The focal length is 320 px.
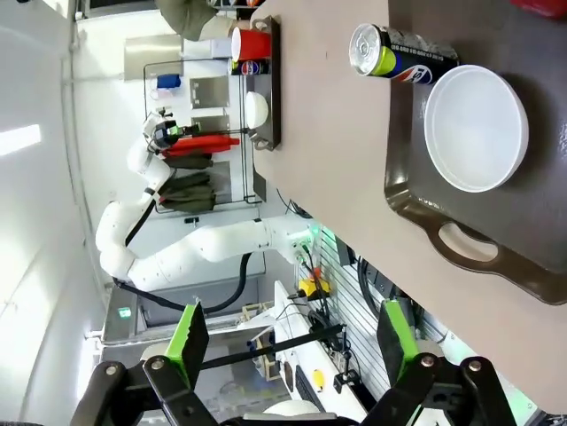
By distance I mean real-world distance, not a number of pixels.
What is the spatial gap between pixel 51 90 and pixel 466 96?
364.5cm

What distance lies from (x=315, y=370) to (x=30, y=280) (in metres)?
2.300

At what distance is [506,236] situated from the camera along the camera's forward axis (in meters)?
0.270

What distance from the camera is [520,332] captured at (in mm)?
257

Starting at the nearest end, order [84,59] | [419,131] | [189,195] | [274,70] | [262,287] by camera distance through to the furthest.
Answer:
[419,131], [274,70], [84,59], [189,195], [262,287]

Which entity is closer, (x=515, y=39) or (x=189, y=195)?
(x=515, y=39)

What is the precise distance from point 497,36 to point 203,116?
13.321ft

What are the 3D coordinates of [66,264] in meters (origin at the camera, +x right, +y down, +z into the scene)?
(-2.277, 0.454, 2.754)

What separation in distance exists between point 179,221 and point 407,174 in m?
4.290

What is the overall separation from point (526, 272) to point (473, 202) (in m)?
0.099

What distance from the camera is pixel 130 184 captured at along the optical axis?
146.84 inches

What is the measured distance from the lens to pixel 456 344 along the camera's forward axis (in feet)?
1.691

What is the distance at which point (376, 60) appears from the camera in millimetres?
250

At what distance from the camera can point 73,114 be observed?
3.073m

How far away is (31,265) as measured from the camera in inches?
78.79

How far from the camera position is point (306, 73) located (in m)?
0.658

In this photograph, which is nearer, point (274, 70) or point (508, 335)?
point (508, 335)

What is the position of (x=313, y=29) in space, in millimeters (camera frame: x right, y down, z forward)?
(53, -394, 587)

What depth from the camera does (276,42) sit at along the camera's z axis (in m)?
0.759

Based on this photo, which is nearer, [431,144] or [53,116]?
[431,144]

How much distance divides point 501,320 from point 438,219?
0.142 metres

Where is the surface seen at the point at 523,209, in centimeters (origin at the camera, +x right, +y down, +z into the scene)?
(22.1, -1.0, 24.6)

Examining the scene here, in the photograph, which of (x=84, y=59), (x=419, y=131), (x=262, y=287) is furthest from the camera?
(x=262, y=287)
